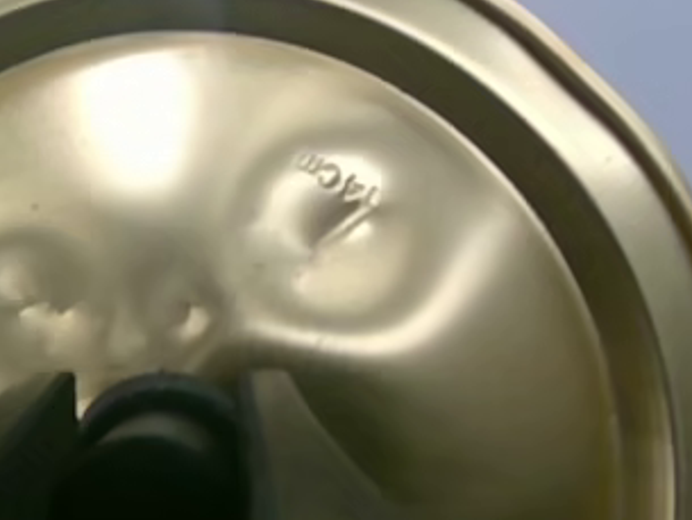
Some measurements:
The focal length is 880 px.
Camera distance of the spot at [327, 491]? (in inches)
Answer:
Roughly 3.4in from the viewpoint.
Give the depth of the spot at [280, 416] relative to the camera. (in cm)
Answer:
11.0cm from the camera.
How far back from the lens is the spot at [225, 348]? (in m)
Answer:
I'd say 0.136m.
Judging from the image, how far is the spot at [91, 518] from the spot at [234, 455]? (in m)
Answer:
Roughly 0.019m in a straight line.
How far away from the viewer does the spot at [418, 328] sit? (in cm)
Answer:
13.8cm.
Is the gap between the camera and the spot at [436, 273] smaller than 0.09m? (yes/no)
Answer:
No.
